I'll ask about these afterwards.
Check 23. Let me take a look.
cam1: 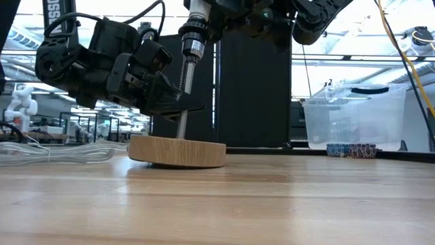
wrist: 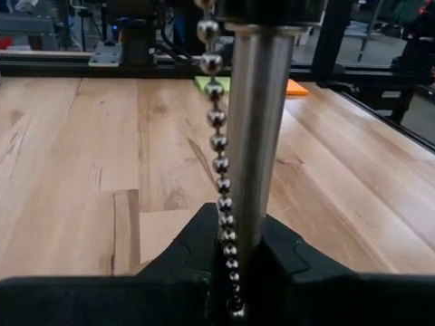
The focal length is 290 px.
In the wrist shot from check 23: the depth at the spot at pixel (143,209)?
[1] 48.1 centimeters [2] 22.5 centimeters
2
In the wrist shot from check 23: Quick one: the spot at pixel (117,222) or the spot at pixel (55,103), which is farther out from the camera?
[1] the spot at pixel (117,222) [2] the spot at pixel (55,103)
2
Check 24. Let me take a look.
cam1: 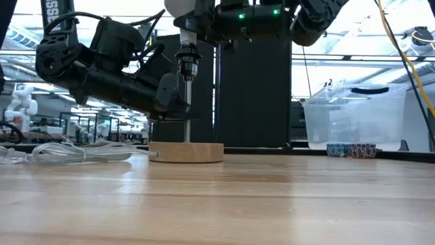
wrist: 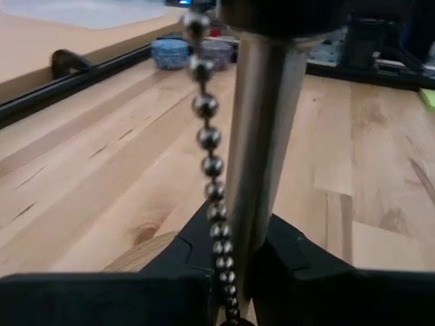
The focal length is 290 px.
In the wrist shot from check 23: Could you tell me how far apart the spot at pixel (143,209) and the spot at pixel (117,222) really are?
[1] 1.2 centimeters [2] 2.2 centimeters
2
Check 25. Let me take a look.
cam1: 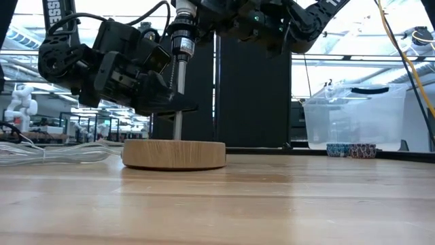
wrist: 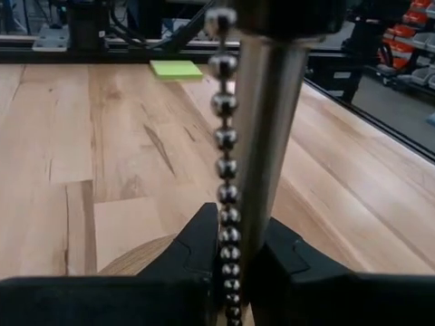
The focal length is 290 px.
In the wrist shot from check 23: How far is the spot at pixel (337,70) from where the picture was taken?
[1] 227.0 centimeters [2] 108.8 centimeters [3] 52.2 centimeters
3
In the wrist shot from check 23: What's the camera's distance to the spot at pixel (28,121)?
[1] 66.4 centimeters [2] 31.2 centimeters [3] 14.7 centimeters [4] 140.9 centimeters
2
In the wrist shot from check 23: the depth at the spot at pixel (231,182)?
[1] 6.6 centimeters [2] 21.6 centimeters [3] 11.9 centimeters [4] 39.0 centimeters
1
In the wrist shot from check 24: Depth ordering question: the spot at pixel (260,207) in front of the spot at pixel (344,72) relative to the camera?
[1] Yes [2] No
1
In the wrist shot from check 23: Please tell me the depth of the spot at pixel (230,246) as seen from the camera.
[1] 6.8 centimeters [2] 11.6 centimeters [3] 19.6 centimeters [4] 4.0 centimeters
1
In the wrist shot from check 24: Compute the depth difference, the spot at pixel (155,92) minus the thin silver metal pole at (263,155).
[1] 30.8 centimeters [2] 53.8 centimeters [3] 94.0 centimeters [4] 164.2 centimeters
1
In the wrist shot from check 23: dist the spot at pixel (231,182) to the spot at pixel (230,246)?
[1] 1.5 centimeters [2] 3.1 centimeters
1
